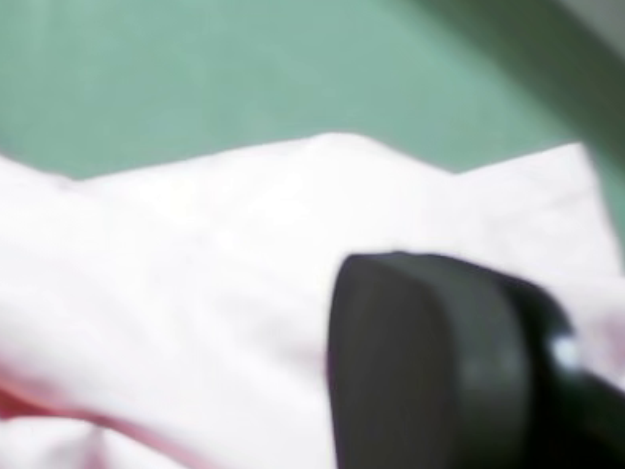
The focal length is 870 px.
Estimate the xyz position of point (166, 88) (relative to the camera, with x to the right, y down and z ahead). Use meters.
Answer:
(-0.049, -0.048, 0.290)

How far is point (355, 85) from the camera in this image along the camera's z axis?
36.2 centimetres

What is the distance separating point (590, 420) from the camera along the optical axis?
0.259 feet

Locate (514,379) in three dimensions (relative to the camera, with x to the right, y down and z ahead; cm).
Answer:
(1.7, 1.3, 8.2)

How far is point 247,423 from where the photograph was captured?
0.727ft

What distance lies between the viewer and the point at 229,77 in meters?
0.312

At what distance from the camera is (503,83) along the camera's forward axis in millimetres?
439

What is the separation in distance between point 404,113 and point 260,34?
7.6 centimetres

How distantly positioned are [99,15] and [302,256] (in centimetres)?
10.2

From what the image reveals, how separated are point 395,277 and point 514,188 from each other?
32.3 centimetres

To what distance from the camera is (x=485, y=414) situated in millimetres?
81

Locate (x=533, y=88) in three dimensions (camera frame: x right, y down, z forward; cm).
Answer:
(9.8, -6.6, 45.7)

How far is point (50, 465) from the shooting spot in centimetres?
19.4

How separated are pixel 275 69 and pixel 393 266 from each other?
0.806ft

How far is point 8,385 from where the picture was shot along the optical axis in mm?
198

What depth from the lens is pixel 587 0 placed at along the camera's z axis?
529 millimetres
